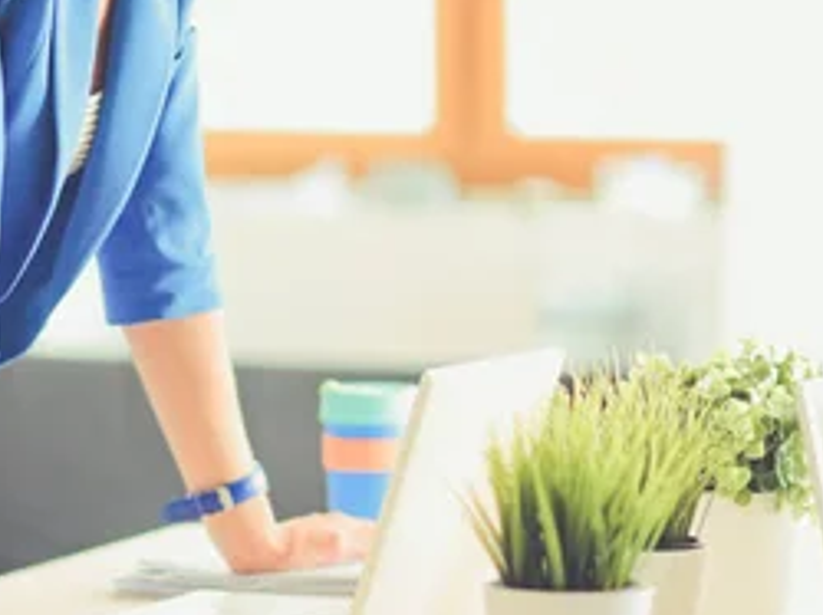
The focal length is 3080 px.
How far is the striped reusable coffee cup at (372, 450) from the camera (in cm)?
296.1
